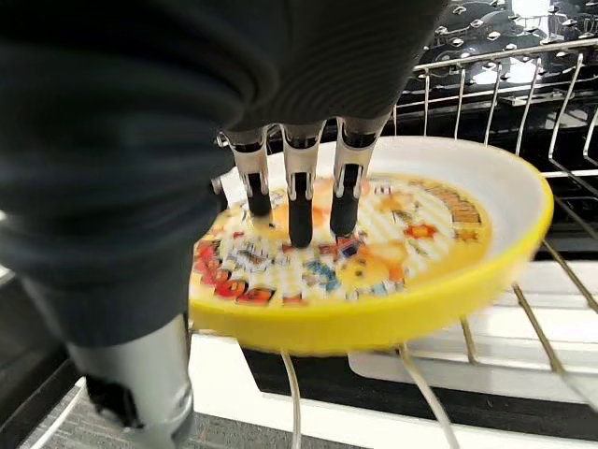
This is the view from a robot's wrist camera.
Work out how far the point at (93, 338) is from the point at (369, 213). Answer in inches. 6.7 in
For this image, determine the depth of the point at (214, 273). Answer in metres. 0.165 m
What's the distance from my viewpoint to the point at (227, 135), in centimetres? 13.2 cm
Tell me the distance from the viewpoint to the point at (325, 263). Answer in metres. 0.168 m
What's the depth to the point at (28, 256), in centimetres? 5.3 cm
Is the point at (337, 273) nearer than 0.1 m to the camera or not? no
